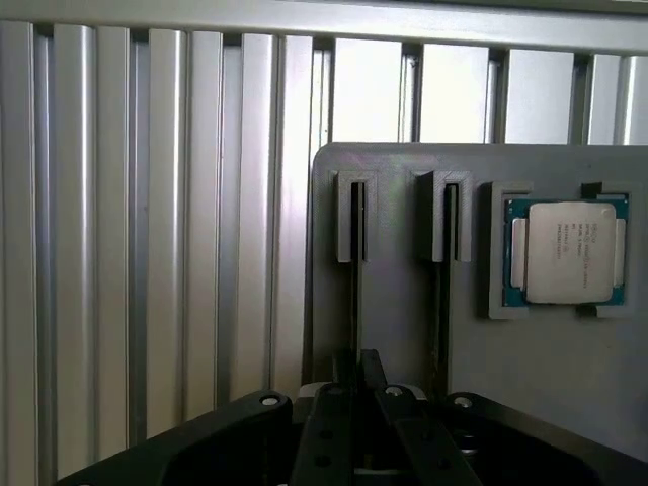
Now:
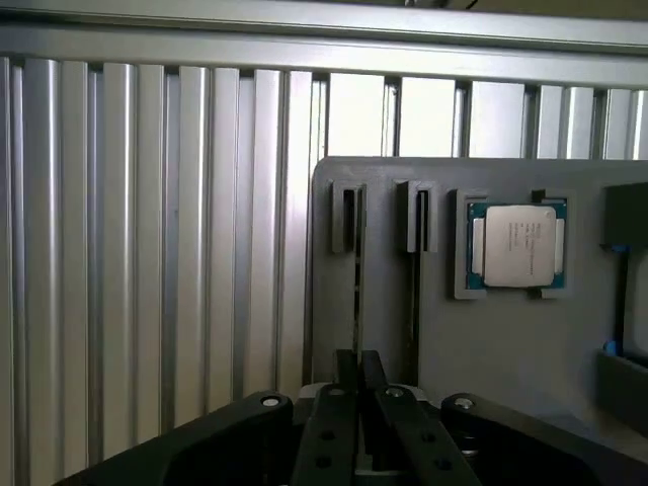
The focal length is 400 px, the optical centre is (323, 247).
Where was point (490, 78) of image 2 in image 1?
[532, 45]
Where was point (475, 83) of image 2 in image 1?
[513, 51]
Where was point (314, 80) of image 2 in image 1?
[315, 48]
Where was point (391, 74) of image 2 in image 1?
[410, 40]
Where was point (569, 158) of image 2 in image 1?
[629, 143]
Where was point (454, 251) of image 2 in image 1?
[488, 259]
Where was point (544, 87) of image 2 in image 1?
[597, 56]
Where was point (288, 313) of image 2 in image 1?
[282, 333]
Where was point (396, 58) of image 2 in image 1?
[417, 20]
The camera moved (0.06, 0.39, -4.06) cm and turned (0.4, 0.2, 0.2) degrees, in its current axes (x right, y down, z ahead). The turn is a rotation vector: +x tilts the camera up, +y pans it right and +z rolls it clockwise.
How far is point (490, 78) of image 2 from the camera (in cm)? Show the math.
Same point in image 1: (532, 45)
Lens distortion: small
Without the rotation = (532, 45) rotated by (-0.4, -0.2, -0.2) degrees = (529, 48)
Parallax in x = 529 − 490 = 39 px
Pixels from centre = 529 − 323 = 206 px
Depth = (focal length × move right − pixels from centre × move ahead) ÷ parallax = (400 × 0.06 − 206 × (-4.06)) ÷ 39 = (24 − (-836.36)) ÷ 39 = 860.36 ÷ 39 = 22.1 cm
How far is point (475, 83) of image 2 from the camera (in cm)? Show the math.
Same point in image 1: (513, 51)
Lens distortion: small
Without the rotation = (513, 51) rotated by (-0.4, -0.2, -0.2) degrees = (510, 54)
Parallax in x = 510 − 475 = 35 px
Pixels from centre = 510 − 323 = 187 px
Depth = (focal length × move right − pixels from centre × move ahead) ÷ parallax = (400 × 0.06 − 187 × (-4.06)) ÷ 35 = (24 − (-759.22)) ÷ 35 = 783.22 ÷ 35 = 22.4 cm
